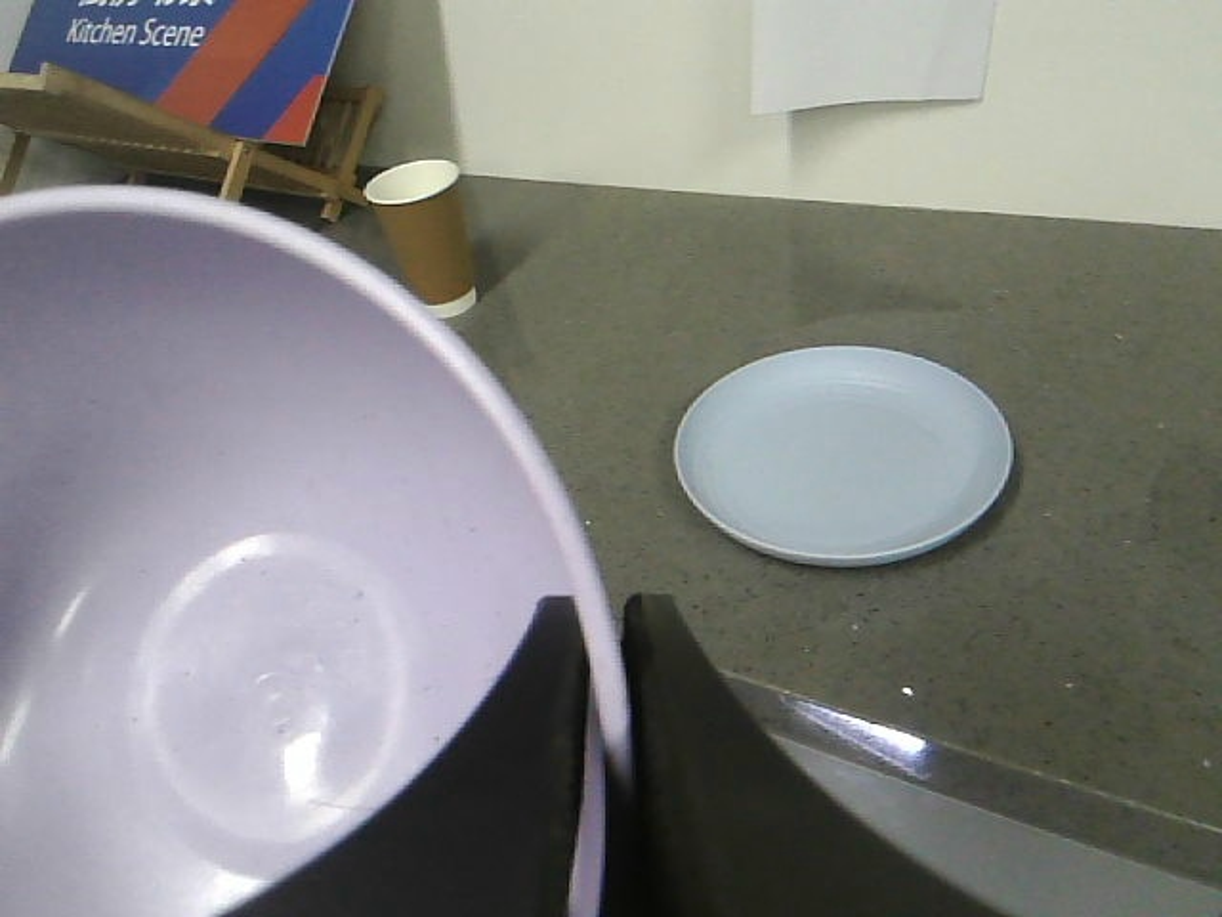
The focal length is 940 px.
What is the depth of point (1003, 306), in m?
0.81
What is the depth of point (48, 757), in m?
0.16
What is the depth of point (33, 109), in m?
0.99
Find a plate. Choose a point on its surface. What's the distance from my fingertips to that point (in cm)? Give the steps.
Where the fingertips would meet: at (609, 664), depth ≈ 12.0 cm
Plate: at (829, 457), depth ≈ 68.7 cm
Ahead = object depth − fingertip depth = 68.7 − 12.0 = 56.7 cm
Right of the fingertips ≈ 16.1 cm
Down from the fingertips ≈ -0.9 cm
Total distance = √(ahead² + right² + down²) = √(56.7² + 16.1² + (-0.9)²) = 58.9 cm
